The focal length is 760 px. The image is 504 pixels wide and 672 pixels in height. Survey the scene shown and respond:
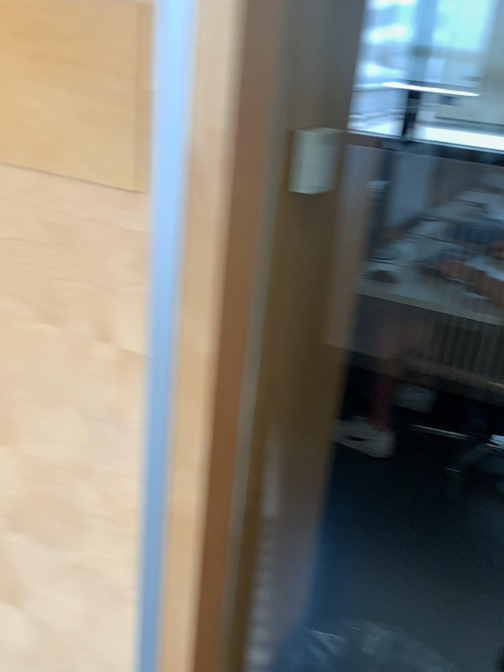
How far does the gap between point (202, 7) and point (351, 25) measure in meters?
0.49

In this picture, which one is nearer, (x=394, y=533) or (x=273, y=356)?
(x=273, y=356)

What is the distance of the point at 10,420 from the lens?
1.01m

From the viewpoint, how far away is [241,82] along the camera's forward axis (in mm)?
782

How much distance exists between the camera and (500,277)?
9.36ft

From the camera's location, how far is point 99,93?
2.63 ft

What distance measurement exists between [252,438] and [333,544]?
1.40 metres

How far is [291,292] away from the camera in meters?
1.23

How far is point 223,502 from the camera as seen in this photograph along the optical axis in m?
1.01

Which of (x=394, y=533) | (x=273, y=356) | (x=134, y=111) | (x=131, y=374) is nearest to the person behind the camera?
(x=134, y=111)

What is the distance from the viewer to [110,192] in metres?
0.83

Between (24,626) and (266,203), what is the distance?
75 cm

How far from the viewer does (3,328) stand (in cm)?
99

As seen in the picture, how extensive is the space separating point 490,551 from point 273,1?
2.16 m

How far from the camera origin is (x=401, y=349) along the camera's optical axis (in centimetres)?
289

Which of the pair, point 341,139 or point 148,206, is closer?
point 148,206

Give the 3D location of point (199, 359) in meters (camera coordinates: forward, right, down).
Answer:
(0.87, -0.06, 0.03)

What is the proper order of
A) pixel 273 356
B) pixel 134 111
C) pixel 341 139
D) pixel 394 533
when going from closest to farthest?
pixel 134 111 → pixel 341 139 → pixel 273 356 → pixel 394 533

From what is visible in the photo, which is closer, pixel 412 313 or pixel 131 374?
pixel 131 374

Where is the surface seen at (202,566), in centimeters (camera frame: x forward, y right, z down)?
(101, -7, 31)

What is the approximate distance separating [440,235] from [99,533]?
257 centimetres

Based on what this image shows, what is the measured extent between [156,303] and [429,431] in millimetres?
2442

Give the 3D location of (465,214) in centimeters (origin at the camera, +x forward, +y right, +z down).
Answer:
(340, 95, -54)
